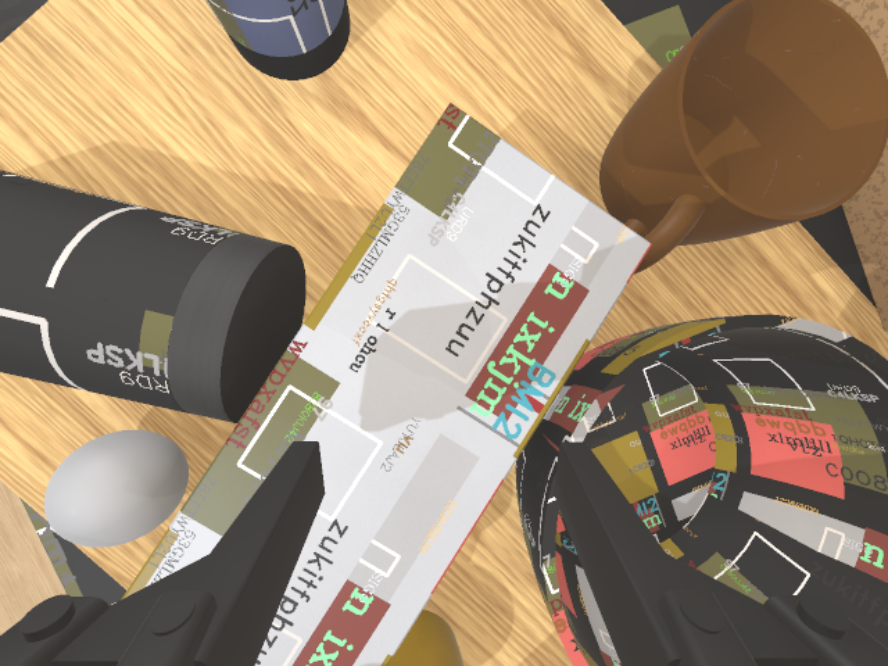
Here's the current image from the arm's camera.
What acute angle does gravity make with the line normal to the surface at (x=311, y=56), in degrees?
about 89 degrees
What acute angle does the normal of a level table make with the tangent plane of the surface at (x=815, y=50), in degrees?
about 1 degree
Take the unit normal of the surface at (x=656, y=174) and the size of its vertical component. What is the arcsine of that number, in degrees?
about 1 degree
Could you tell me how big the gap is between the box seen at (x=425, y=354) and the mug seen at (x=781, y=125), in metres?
about 0.007m
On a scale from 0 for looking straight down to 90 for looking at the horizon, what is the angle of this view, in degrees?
about 5 degrees
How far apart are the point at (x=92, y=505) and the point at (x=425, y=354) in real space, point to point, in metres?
about 0.128m
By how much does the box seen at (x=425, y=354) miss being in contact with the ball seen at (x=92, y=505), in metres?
about 0.015m
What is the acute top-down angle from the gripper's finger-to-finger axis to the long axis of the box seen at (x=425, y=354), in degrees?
about 57 degrees
